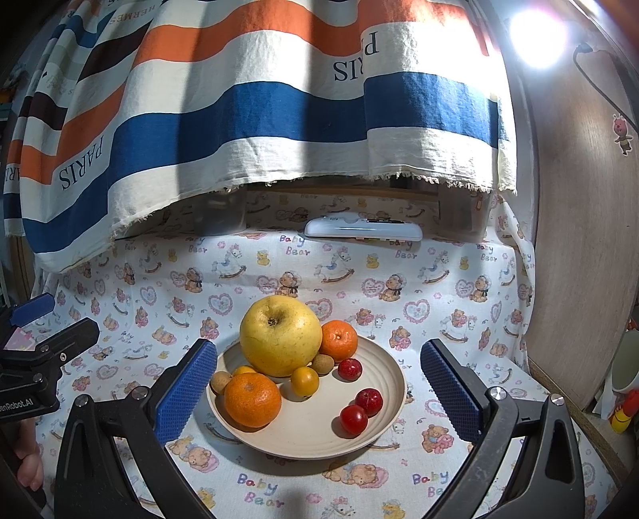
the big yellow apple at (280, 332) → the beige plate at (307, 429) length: 9.4 cm
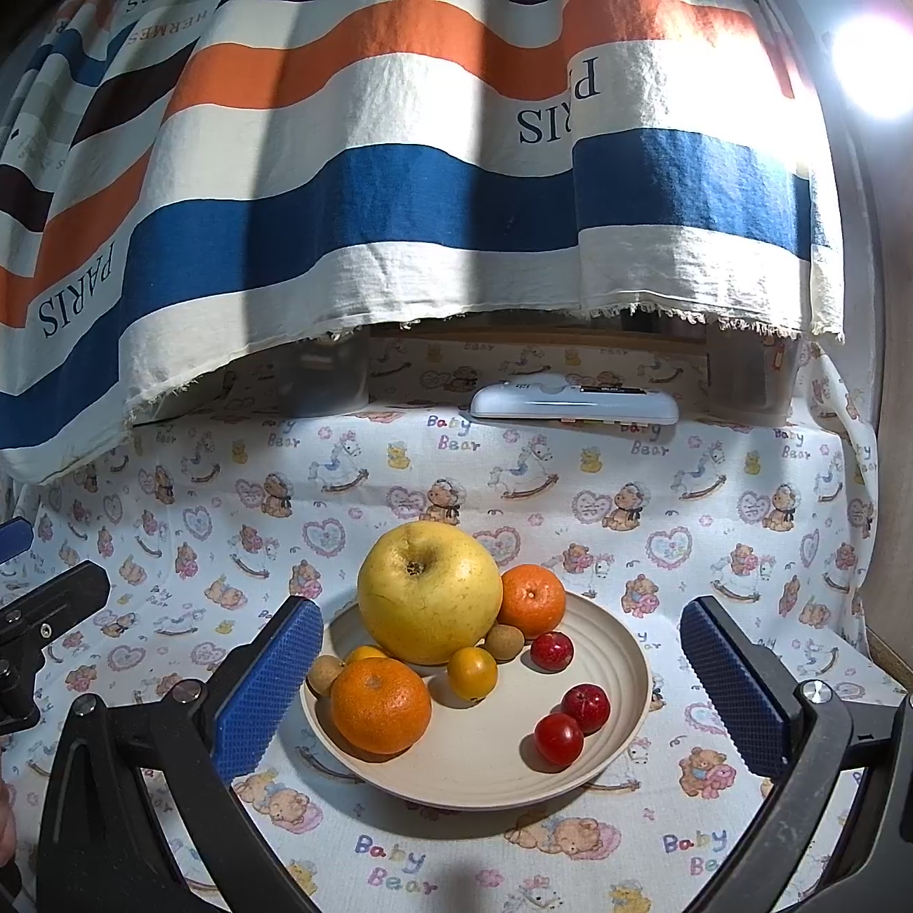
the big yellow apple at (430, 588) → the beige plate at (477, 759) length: 9.3 cm
